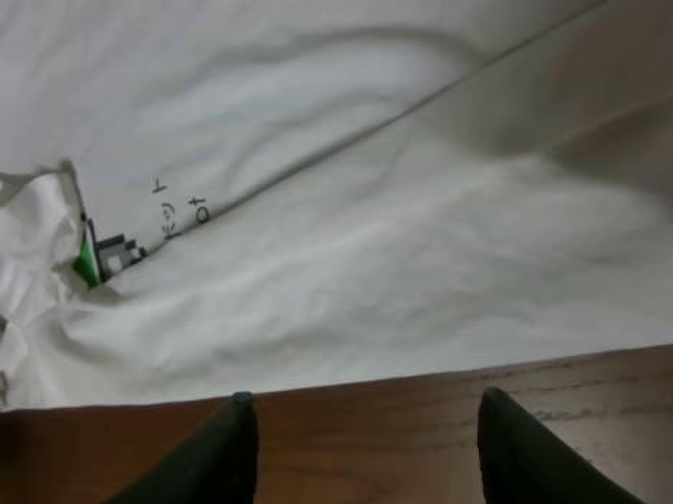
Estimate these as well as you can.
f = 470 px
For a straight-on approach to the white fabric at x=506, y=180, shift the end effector 5.4 centimeters to the right and 2.4 centimeters up.
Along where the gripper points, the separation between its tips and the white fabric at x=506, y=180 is 10.3 centimeters.
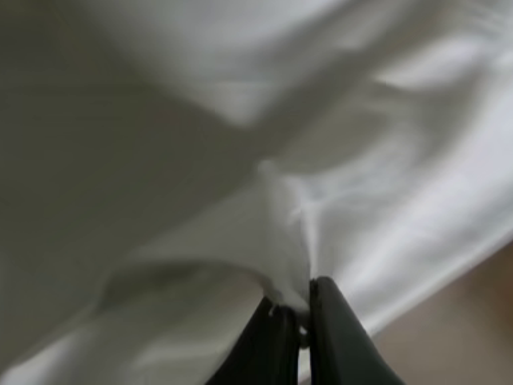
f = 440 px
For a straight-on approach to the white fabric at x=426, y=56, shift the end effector 3.6 centimeters to the right and 4.0 centimeters up.
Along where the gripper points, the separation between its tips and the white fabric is 5.3 centimeters.
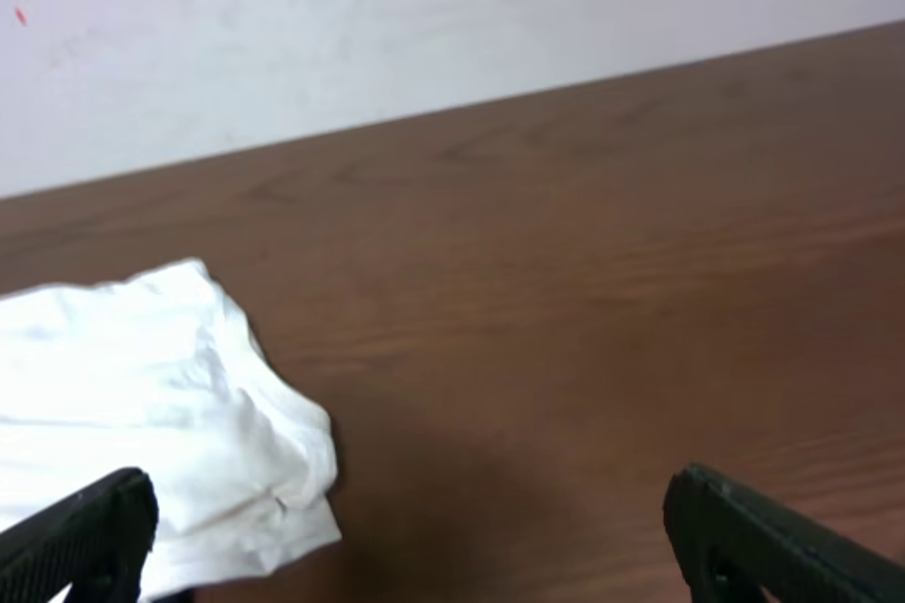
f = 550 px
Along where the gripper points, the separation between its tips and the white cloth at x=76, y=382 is 17.5 centimeters.
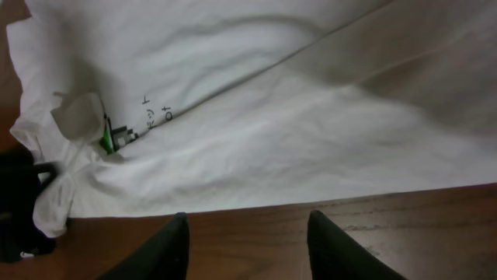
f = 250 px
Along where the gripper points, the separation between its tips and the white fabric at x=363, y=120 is 8.8 centimeters.
